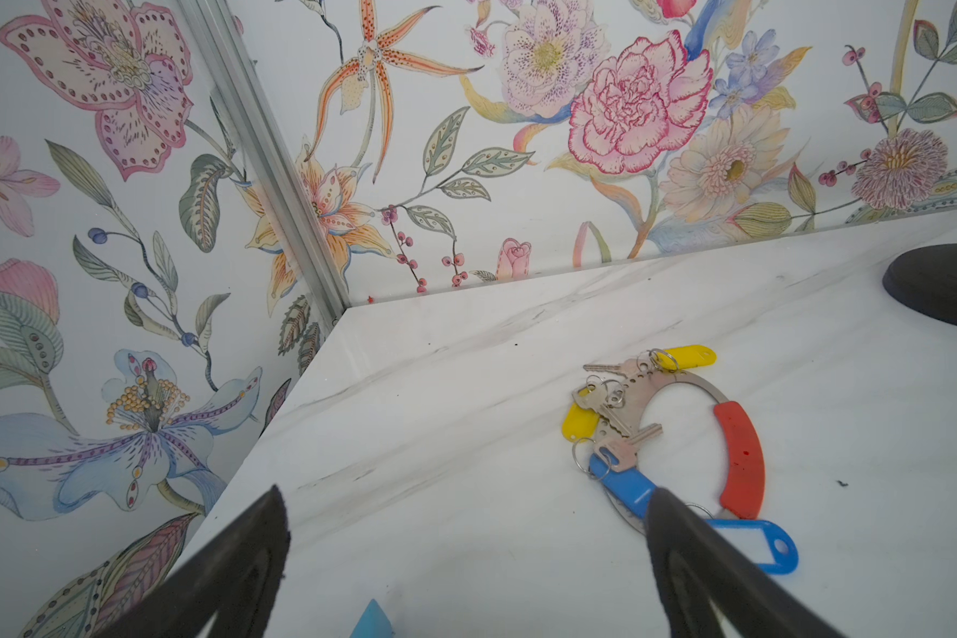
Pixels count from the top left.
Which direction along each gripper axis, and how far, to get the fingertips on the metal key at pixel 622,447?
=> Right by 0.106 m, down by 0.101 m and forward by 0.115 m
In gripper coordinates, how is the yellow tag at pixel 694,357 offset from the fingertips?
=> Right by 0.189 m, down by 0.082 m and forward by 0.184 m
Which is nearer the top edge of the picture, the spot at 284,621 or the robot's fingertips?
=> The robot's fingertips
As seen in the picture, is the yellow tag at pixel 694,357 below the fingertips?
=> No
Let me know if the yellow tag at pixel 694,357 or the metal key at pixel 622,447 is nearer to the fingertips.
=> The metal key
